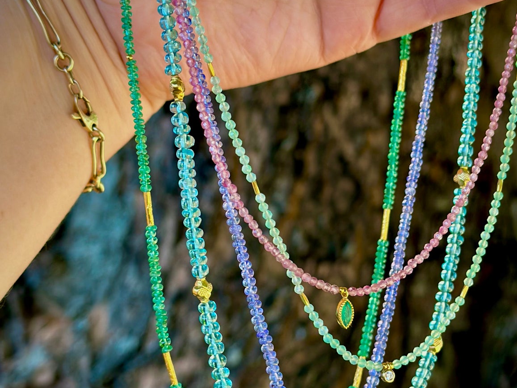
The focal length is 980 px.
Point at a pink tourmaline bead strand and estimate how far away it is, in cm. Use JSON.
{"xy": [441, 230], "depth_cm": 31.9}
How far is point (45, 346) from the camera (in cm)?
36.6
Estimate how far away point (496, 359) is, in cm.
42.9
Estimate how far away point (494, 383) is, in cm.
42.6
